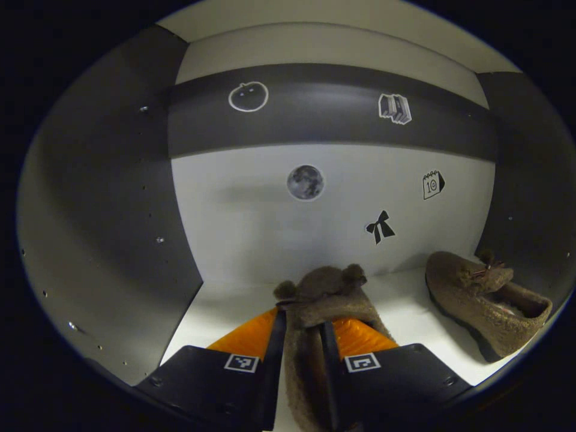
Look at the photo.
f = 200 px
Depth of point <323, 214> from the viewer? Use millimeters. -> 220mm
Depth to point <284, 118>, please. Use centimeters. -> 18.0cm
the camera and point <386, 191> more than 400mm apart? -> No
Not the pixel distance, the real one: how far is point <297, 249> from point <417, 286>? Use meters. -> 0.191m
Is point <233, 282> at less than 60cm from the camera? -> Yes
